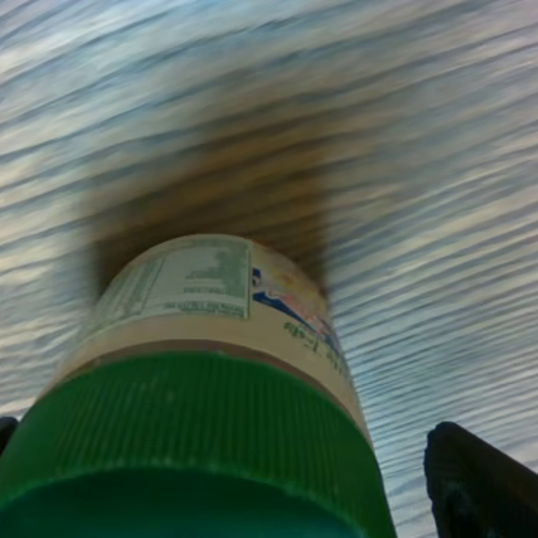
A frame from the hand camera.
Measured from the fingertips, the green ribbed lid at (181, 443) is 3.2 cm away.
